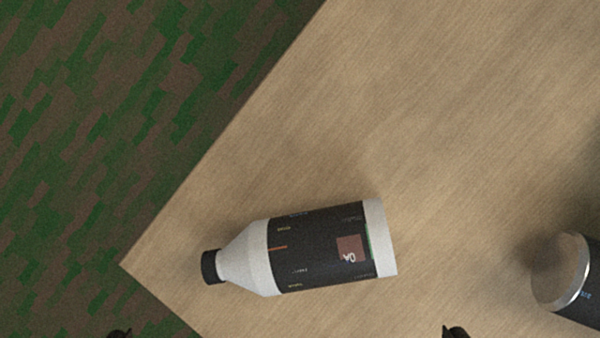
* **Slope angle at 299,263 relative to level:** 1 degree
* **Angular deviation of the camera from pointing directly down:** 10 degrees
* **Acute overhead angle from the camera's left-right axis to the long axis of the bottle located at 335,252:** 13 degrees
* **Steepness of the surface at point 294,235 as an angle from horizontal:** 40 degrees
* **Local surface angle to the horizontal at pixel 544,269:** 90 degrees
